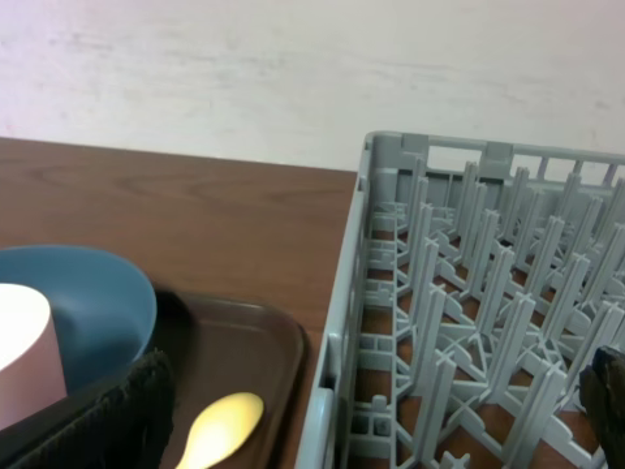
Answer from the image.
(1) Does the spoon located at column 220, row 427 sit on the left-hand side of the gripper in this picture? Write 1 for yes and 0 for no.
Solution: 1
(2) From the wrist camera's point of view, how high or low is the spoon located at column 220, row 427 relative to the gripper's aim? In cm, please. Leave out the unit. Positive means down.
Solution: 13.9
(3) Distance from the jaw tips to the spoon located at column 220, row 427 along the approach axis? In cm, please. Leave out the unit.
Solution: 10.8
